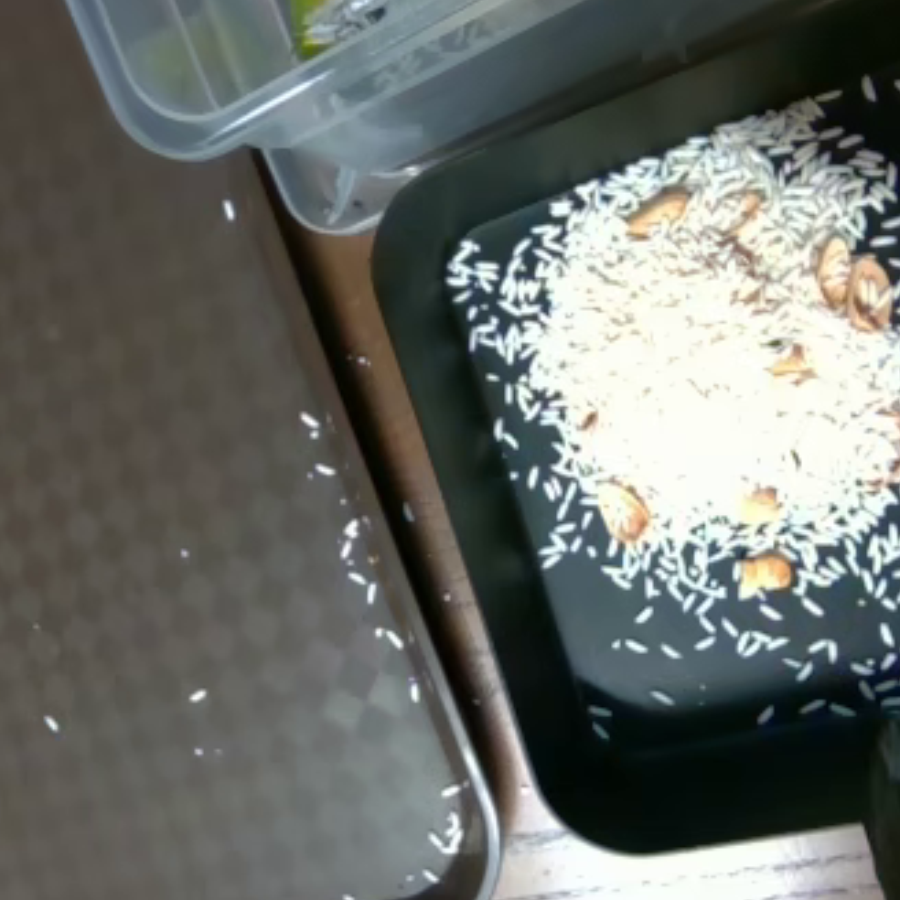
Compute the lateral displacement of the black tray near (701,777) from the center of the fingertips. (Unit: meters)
0.082 to the right

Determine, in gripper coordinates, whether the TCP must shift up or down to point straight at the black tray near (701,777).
down

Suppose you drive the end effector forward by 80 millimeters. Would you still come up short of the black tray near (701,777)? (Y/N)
Y.

